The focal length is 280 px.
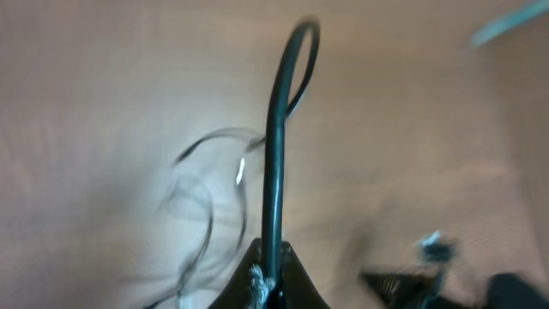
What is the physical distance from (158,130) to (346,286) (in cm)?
43.8

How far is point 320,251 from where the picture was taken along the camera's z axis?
20.32 inches

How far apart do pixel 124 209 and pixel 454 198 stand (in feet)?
2.414

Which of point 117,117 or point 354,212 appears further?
point 354,212

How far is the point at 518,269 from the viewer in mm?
744

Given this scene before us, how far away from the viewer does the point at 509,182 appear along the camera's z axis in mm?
816

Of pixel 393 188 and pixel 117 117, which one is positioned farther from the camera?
pixel 393 188

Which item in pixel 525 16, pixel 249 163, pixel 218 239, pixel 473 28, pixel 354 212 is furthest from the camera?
pixel 473 28

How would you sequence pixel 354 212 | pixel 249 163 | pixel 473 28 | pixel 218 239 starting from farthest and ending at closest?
pixel 473 28 → pixel 354 212 → pixel 249 163 → pixel 218 239

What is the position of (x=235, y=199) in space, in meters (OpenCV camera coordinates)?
(-0.068, 0.075, 0.472)

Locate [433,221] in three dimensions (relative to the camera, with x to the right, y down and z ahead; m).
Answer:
(0.373, 0.158, 0.653)

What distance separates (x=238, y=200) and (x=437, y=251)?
309 millimetres

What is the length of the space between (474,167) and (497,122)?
0.682ft

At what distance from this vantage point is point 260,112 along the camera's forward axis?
20.76 inches

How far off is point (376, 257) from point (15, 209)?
593mm

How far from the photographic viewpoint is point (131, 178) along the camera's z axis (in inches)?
16.30

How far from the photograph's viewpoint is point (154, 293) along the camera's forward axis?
1.293 feet

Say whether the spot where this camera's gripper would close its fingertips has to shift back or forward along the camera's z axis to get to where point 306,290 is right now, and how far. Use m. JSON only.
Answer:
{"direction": "back", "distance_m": 0.035}

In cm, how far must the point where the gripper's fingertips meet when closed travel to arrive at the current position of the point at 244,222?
38.5

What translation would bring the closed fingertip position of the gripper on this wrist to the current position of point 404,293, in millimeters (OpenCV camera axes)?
(177, 156, 281)

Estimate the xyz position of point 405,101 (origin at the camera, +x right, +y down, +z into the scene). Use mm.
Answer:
(329, -135, 704)

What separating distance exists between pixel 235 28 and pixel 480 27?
87.6 cm

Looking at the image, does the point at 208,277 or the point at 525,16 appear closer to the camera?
the point at 208,277

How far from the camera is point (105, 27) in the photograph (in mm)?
445

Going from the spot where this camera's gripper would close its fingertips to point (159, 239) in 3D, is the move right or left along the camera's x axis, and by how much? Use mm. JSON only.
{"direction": "left", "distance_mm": 172}

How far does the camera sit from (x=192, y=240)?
0.430 meters

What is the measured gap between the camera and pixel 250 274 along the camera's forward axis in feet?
0.225
